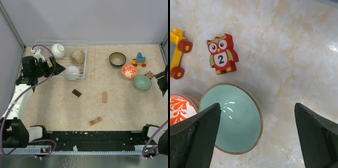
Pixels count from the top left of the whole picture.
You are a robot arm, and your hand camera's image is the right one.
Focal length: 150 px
Horizontally, the pale-green bowl located at [236, 122] is offset from the gripper to the left.
The forward distance from the fingertips along the approach axis to the pale-green bowl located at [236, 122] is 49 millimeters.
